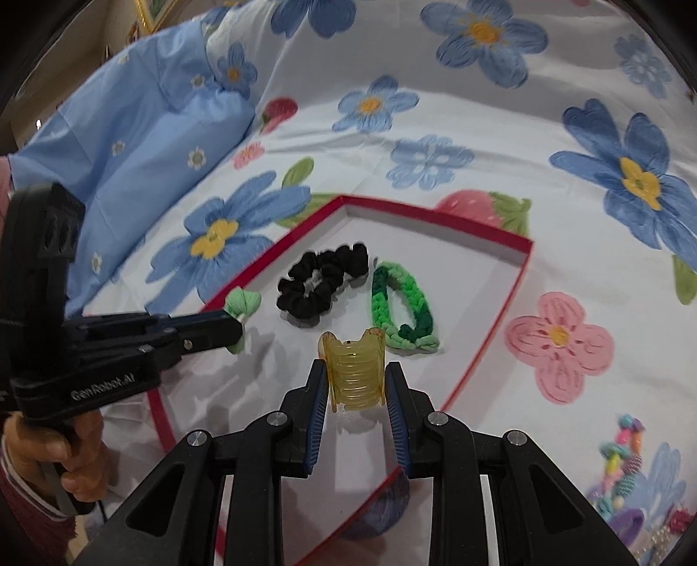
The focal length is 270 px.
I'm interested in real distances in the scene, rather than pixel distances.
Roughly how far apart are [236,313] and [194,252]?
0.23 m

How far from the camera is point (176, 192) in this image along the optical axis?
1.461ft

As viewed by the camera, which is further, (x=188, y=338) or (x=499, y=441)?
(x=188, y=338)

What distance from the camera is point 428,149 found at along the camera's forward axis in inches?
11.66

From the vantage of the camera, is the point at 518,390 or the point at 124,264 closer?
the point at 518,390

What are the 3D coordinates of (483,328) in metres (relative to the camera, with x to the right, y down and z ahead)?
(0.087, 0.020, 0.164)

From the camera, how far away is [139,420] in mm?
164

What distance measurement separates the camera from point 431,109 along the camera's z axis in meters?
0.31

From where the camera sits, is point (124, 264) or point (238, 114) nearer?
point (124, 264)

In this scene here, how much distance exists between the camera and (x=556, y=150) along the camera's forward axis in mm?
230

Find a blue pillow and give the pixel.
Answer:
(144, 130)

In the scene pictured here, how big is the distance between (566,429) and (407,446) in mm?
118

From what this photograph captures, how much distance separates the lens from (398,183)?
0.31 metres

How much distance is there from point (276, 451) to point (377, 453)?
88mm

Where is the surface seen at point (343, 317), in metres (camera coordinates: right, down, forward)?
(-0.008, 0.014, 0.205)

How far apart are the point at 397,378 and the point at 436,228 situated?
0.548ft

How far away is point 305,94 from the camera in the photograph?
1.358ft

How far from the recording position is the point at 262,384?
0.18 m
